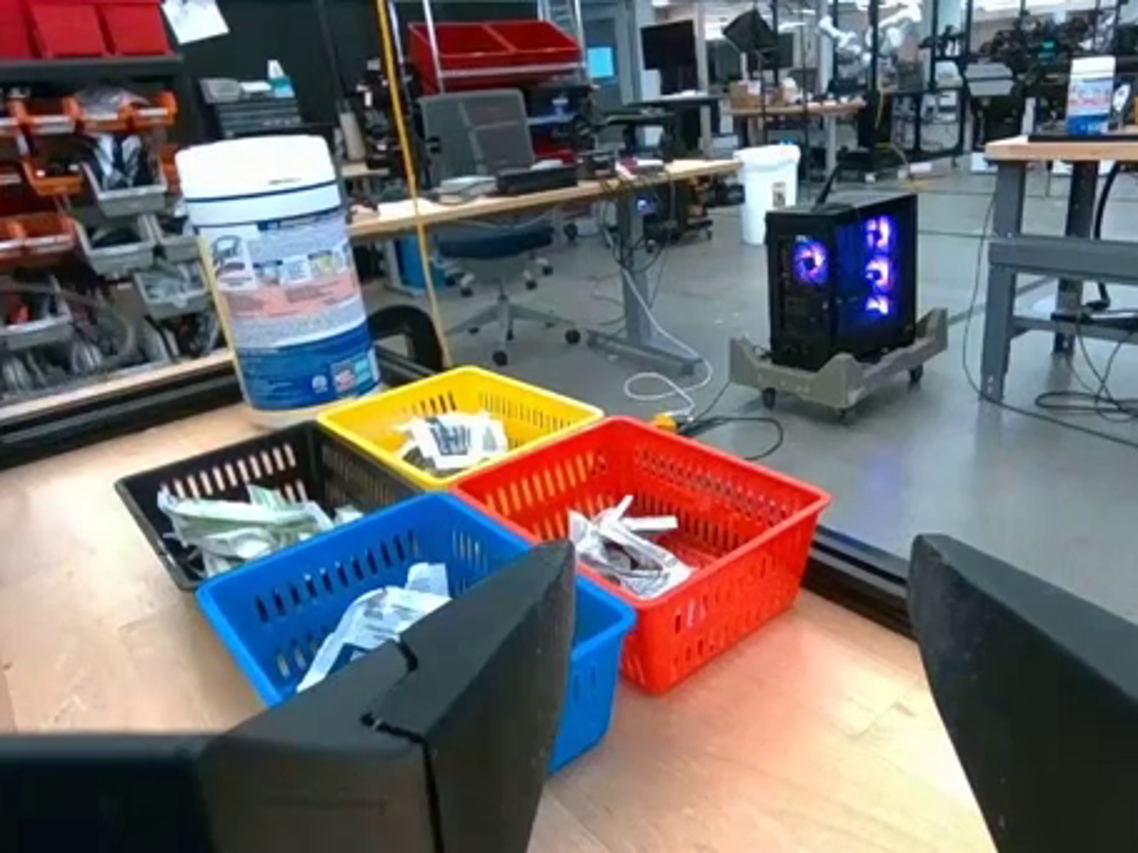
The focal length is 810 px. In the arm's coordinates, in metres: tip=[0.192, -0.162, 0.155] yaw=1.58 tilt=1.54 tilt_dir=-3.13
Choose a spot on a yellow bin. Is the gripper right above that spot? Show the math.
Yellow bin: pixel (538, 413)
Spot straight below the gripper: below the picture
Offset right in the picture ≈ -0.098 m
Offset up in the picture ≈ 0.391 m
Picture right, in the arm's axes = (cos(yaw), sin(yaw)) = (cos(1.58), sin(1.58)) = (-0.009, 1.000)
Picture up, in the arm's axes = (-sin(yaw), cos(yaw)) = (-1.000, -0.009)
Move = offset right * picture right + offset up * picture up = -0.098 * (-0.009, 1.000) + 0.391 * (-1.000, -0.009) = (-0.390, -0.102) m
New position = tip + move = (0.192, -0.162) + (-0.390, -0.102) = (-0.198, -0.264) m
Distance to move = sqrt((-0.390)^2 + (-0.102)^2) = 0.403 m
Lined up (within 0.02 m)? 0.403 >= 0.02, so no
